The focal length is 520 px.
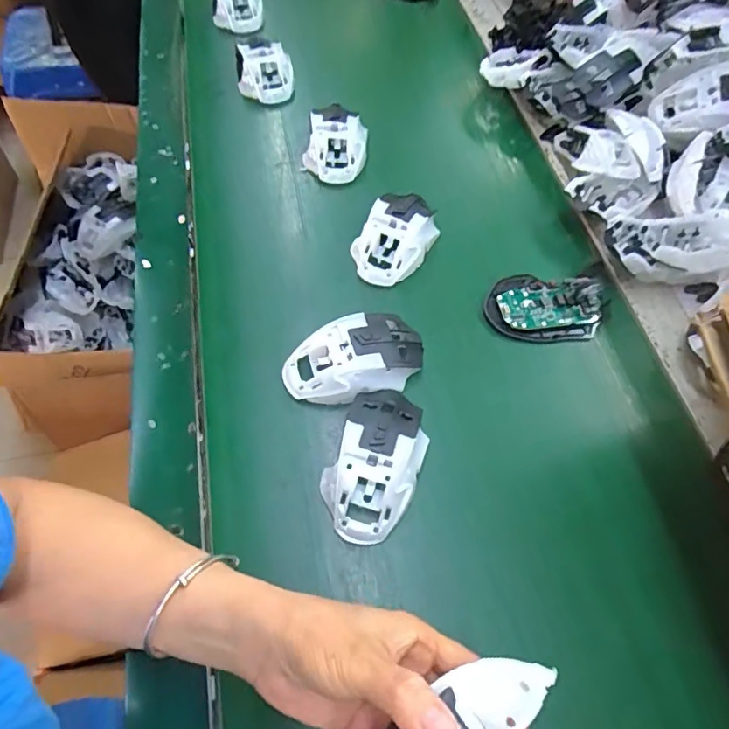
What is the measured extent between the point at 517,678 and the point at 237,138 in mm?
586

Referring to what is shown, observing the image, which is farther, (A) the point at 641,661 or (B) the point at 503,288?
(B) the point at 503,288

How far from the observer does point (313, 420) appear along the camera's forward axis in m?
0.426

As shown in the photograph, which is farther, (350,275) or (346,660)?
(350,275)

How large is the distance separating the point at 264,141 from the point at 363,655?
532 millimetres

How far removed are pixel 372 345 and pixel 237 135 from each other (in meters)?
0.349

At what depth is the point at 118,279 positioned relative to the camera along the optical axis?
0.871m

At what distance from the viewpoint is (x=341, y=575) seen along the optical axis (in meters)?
0.364

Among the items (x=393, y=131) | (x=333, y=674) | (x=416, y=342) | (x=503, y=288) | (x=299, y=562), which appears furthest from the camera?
(x=393, y=131)

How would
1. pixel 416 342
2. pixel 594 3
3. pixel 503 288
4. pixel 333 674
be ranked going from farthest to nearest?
pixel 594 3, pixel 503 288, pixel 416 342, pixel 333 674

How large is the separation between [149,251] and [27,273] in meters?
0.495

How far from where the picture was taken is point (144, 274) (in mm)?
492

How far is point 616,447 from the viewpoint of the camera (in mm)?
446

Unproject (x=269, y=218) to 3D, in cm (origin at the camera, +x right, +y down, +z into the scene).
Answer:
(-9.9, -15.2, 54.2)

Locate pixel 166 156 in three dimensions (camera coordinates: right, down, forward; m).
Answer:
(-0.213, -0.224, 0.558)

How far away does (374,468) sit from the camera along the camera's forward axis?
37.3cm

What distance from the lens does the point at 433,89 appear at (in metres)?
1.075

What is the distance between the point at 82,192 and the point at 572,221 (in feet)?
2.485

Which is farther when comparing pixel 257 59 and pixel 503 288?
pixel 257 59

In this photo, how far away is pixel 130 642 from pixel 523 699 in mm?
225

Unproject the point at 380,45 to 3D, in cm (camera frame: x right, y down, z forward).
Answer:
(3.0, -58.5, 95.0)

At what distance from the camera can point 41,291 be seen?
839 mm

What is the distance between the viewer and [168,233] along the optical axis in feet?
1.670
